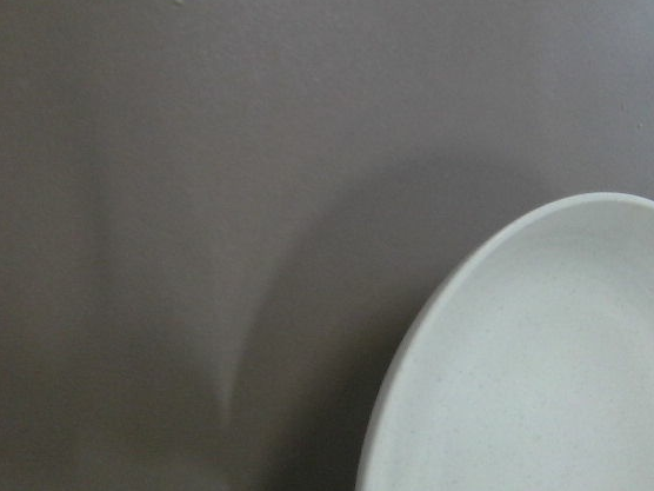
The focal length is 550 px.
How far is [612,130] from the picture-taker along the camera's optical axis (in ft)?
0.817

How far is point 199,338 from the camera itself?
0.153 metres

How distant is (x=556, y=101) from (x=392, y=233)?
0.103 m

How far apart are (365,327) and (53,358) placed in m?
0.093

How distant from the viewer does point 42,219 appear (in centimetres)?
13.6

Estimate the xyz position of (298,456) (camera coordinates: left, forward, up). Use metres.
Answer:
(0.009, 0.167, -0.064)

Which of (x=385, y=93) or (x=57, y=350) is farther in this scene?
(x=385, y=93)

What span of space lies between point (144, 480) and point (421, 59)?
162mm

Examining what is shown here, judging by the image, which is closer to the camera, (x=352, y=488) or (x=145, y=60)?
(x=145, y=60)

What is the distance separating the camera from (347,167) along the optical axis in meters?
0.180

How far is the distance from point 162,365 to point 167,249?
32mm

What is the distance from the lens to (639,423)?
217mm

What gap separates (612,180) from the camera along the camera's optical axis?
0.247m

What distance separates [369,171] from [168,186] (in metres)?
0.068

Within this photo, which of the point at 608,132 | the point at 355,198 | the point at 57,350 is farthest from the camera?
the point at 608,132

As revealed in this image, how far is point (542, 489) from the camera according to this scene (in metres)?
0.193

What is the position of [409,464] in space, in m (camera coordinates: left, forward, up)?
(-0.025, 0.165, -0.065)

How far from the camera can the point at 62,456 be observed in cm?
13.6

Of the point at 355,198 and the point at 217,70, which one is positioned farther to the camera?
the point at 355,198

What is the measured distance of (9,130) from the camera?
0.440ft

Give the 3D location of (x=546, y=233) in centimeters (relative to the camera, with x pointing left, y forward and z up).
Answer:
(-7.3, 18.3, 0.4)

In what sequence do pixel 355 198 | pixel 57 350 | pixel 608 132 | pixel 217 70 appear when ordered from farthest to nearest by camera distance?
pixel 608 132 → pixel 355 198 → pixel 217 70 → pixel 57 350

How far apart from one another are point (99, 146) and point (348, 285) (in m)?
0.085
